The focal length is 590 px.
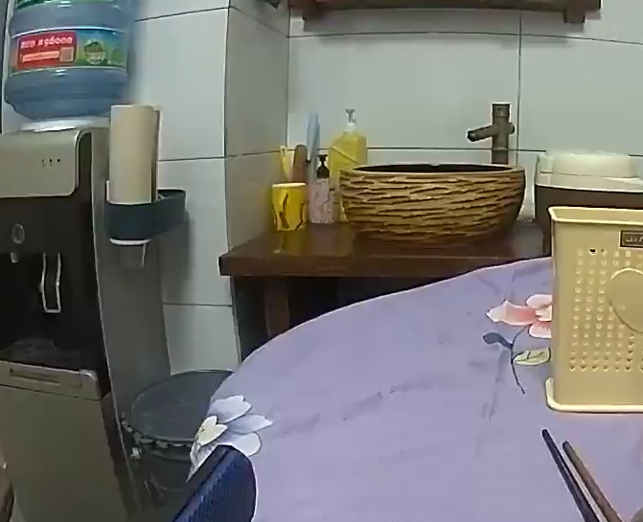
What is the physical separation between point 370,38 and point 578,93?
54.1 centimetres

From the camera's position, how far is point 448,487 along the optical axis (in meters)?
0.341

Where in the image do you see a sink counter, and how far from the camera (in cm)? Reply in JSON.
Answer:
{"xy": [393, 253], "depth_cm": 105.7}

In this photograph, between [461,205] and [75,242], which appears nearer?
[75,242]

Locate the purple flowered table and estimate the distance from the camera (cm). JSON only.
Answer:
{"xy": [394, 499], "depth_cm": 33.4}

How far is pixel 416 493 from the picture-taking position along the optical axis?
13.27 inches

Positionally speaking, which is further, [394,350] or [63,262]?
[63,262]

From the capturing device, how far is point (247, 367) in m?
0.554

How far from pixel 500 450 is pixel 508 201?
30.69 inches

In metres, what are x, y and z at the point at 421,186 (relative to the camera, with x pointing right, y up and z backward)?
(0.175, 0.133, -1.031)

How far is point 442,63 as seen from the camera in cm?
138.4

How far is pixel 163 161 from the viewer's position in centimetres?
116.9

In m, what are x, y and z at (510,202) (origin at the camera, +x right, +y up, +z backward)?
(0.358, 0.114, -1.082)

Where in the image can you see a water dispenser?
(58, 231)

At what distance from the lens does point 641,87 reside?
50.09 inches

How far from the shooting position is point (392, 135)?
1449mm

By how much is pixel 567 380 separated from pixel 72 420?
913 millimetres

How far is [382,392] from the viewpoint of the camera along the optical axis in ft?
1.572

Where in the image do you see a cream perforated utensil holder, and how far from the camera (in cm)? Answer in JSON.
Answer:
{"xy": [631, 312], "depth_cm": 38.4}

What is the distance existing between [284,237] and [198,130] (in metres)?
0.296

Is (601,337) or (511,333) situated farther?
(511,333)
